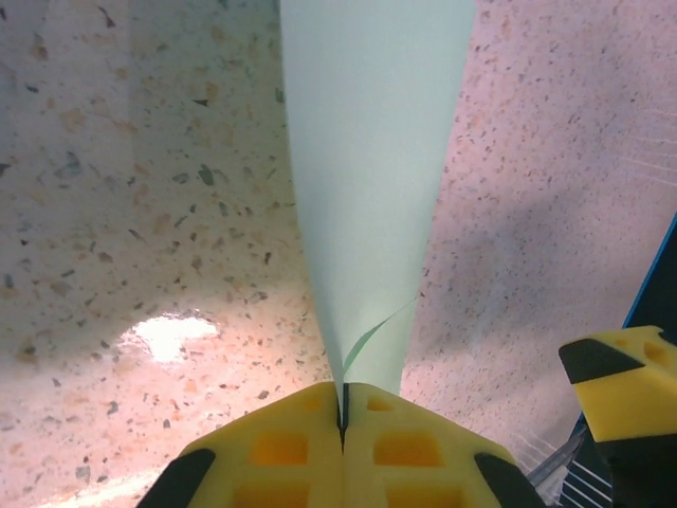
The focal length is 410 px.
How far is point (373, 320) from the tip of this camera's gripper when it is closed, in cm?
6.4

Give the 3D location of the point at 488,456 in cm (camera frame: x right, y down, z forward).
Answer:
(2.2, 3.0, 6.1)

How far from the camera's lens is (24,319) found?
3.18 inches

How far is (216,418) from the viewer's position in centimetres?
12.3

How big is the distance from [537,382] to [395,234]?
0.274 m

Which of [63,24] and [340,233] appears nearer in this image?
[63,24]

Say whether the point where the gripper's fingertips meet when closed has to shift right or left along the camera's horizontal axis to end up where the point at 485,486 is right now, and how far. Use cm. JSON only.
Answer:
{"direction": "right", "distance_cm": 1.8}

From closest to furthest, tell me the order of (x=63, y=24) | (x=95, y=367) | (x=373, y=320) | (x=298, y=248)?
(x=63, y=24) < (x=95, y=367) < (x=298, y=248) < (x=373, y=320)

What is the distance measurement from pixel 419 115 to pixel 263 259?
0.228ft

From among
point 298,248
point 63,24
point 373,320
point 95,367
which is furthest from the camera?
point 373,320

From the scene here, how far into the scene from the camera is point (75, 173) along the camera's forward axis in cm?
7.8

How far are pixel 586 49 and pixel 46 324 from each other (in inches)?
9.35

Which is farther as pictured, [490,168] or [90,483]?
[490,168]

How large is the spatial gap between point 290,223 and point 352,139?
0.031 metres

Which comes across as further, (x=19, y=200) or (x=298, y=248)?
(x=298, y=248)

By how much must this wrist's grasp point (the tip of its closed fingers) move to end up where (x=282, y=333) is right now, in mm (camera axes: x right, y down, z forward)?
(-19, -9, 36)

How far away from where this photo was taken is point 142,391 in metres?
0.104

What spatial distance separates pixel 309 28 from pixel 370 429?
9.0 cm

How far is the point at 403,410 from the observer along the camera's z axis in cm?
7.5

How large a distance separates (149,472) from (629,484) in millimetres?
199

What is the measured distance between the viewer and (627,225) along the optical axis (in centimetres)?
36.0

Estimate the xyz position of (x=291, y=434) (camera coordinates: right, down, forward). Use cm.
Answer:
(-0.8, 3.1, 6.9)

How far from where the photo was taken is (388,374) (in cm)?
17.8

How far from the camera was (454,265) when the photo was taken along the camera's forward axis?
7.22 inches

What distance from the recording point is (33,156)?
73 mm

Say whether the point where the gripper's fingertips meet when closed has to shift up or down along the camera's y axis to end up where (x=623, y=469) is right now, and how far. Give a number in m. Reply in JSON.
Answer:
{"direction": "down", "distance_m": 0.064}

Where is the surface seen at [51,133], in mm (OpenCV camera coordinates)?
(-52, -21, 73)
